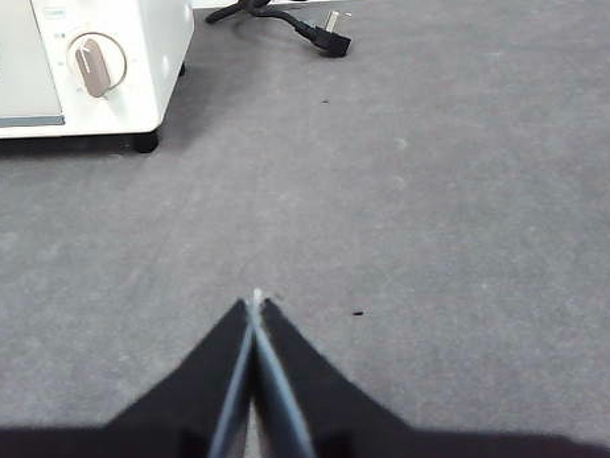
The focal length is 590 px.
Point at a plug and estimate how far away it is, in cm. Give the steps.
Position in the image: (326, 38)
Endpoints: (324, 26), (348, 50)
Size in the image = sqrt((348 - 324)^2 + (50 - 26)^2) = 34 px
Real size: about 3.3 cm
Distance = focal length * real size / size in the image = 590 * 3.3 / 34 = 57.3 cm
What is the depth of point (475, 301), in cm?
29.4
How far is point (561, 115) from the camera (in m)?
0.45
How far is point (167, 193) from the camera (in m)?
0.39
